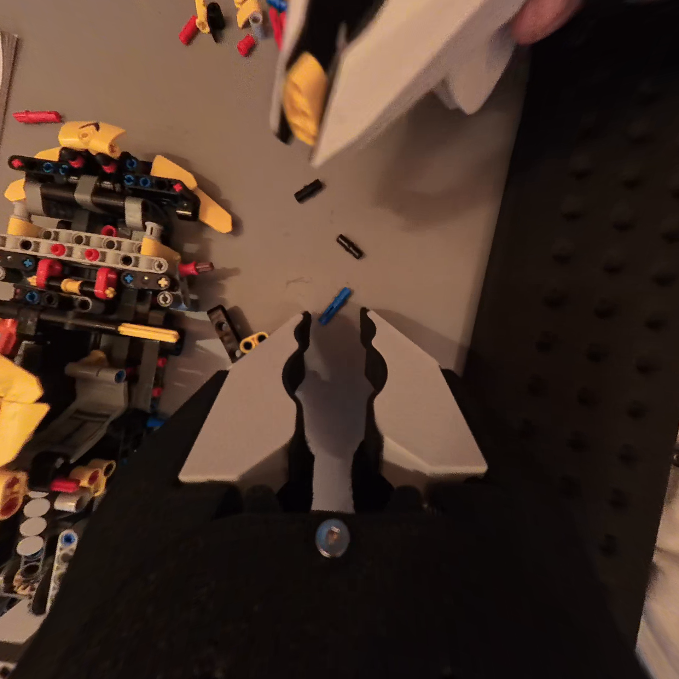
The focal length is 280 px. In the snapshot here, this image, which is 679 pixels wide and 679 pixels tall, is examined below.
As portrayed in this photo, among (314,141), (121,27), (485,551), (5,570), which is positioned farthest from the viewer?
(121,27)

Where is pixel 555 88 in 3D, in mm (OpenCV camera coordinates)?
(109, -127, 144)

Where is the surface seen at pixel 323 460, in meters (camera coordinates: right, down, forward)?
(-0.009, 0.066, 0.156)

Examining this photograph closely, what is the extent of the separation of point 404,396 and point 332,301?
0.281ft

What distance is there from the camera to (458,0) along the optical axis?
64 millimetres

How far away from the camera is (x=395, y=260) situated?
159mm

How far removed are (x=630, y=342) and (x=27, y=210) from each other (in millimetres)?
294

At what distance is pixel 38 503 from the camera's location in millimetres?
119

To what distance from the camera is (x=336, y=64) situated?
7.6 centimetres

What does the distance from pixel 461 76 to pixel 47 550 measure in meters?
0.25

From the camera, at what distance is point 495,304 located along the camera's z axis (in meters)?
0.14

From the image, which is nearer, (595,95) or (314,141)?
(314,141)

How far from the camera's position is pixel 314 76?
0.08 metres

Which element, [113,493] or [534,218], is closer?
[113,493]

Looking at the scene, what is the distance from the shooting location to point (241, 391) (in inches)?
3.37

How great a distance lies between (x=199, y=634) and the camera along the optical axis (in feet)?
0.13

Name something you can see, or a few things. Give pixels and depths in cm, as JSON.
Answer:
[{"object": "desk", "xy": [385, 228], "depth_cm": 15.9}, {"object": "blue pin", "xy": [333, 305], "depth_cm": 15.3}]

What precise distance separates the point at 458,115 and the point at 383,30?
0.12 meters
